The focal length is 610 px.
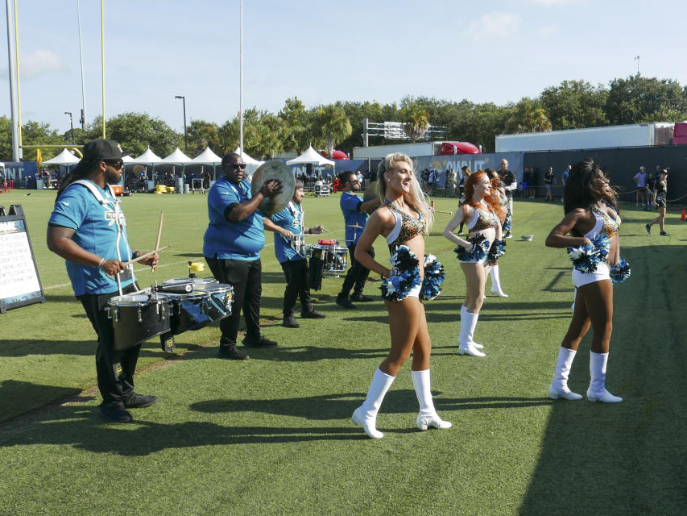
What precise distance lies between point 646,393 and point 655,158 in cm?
2847

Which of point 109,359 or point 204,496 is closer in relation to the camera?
point 204,496

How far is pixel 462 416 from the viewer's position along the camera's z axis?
473 cm

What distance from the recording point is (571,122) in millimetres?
79522

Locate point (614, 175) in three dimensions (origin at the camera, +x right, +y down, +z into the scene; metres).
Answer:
(14.21, -4.32, 32.32)

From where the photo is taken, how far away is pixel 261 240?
20.1ft

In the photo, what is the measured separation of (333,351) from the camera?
21.5 ft

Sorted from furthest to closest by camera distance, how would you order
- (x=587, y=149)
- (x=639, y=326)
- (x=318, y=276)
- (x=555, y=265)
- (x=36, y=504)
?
(x=587, y=149) > (x=555, y=265) > (x=318, y=276) > (x=639, y=326) > (x=36, y=504)

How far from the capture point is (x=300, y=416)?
475 centimetres

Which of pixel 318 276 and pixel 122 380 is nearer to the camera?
pixel 122 380

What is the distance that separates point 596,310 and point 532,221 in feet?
61.1

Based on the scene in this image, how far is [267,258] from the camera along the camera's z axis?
536 inches

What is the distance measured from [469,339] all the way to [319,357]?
1.55 metres

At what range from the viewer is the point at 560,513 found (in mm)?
3328

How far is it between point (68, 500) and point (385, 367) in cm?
209

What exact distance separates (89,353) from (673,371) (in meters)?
5.78

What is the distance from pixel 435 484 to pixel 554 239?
217 cm

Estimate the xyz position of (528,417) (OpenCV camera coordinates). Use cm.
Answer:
(141, 121, 469)

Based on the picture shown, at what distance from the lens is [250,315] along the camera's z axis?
6521 mm

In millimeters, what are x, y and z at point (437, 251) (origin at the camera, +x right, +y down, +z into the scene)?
(2277, -165, 14870)

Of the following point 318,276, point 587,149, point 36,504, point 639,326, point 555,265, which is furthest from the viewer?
point 587,149

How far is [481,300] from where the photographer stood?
244 inches

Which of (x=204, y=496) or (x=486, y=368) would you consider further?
(x=486, y=368)
